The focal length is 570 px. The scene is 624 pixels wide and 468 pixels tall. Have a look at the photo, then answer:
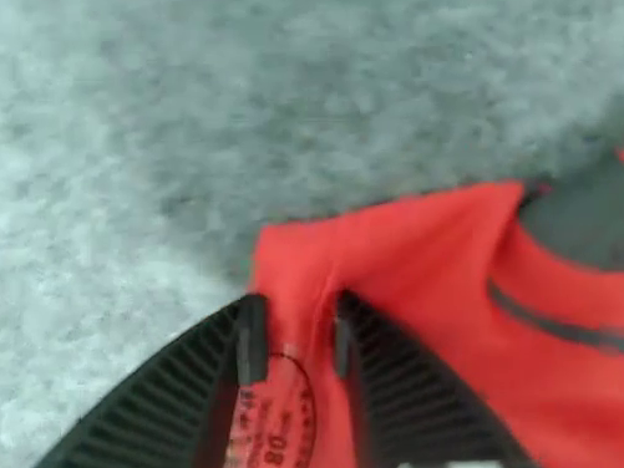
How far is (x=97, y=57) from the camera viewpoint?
11.3cm

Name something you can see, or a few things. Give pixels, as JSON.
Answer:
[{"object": "round printed stamp", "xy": [264, 432]}]

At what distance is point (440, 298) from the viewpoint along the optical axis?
0.126 meters

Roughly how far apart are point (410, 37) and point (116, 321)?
0.097 m

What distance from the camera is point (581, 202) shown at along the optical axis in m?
0.124

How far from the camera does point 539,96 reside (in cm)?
11.9

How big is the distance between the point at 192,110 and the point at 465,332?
0.077m

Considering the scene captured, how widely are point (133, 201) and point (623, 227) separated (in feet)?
0.348

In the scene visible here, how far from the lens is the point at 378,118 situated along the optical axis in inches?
4.74

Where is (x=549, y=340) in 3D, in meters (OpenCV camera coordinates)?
(0.051, 0.023, 0.126)

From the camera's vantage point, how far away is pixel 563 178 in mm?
128

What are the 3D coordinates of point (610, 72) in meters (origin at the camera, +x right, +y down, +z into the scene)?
(0.060, -0.033, 0.117)

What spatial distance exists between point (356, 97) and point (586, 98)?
0.047m

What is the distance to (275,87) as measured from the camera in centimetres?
11.7

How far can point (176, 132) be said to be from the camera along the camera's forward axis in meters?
0.121
